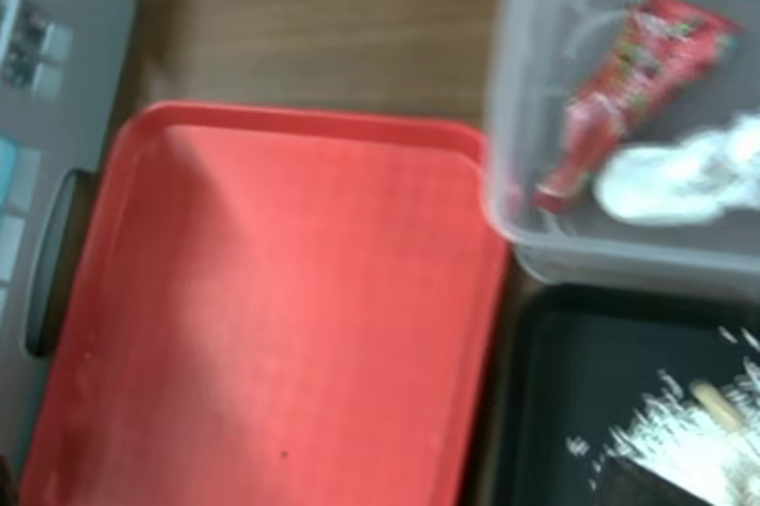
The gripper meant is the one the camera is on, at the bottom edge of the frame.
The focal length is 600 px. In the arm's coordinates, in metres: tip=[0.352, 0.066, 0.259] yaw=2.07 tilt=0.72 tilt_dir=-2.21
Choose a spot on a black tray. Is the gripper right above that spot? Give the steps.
Black tray: pixel (599, 338)
Spot straight below the gripper: (466, 423)
Error right in the picture ≈ 0.070 m
Error up in the picture ≈ 0.045 m
Picture right, in the arm's axes = (cos(yaw), sin(yaw)) = (cos(2.07), sin(2.07)) = (-0.479, 0.878)
Picture up, in the arm's axes = (-sin(yaw), cos(yaw)) = (-0.878, -0.479)
Move = error right * picture right + error up * picture up = 0.070 * (-0.479, 0.878) + 0.045 * (-0.878, -0.479) = (-0.073, 0.040) m
New position = tip + move = (0.352, 0.066) + (-0.073, 0.040) = (0.279, 0.106) m
Distance to move = sqrt((-0.073)^2 + 0.040^2) = 0.083 m
Lined up (within 0.02 m)? 0.083 >= 0.02, so no
